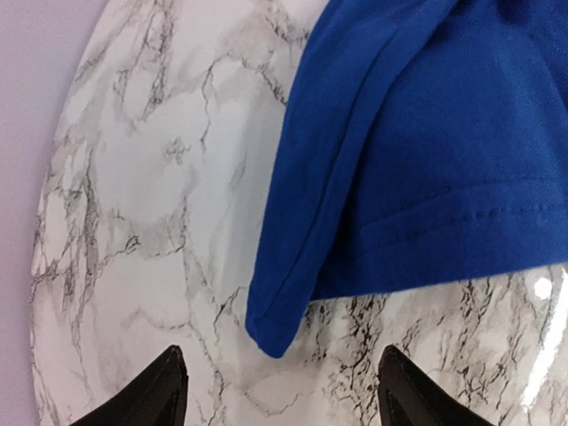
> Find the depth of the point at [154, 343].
roughly 6.0 in
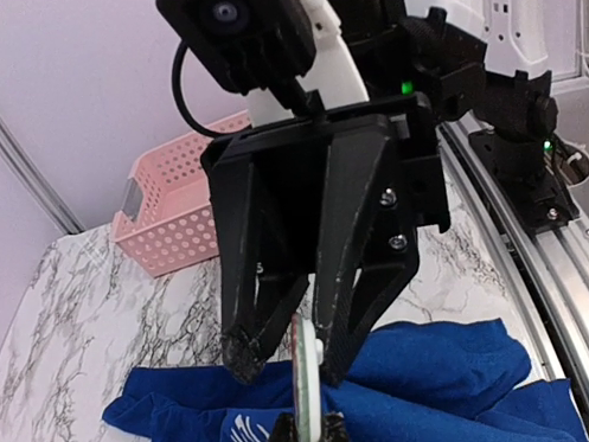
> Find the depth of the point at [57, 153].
roughly 25.9 in
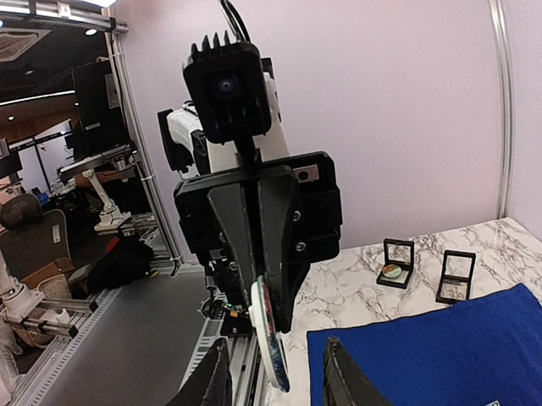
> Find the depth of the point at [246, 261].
roughly 4.8 in
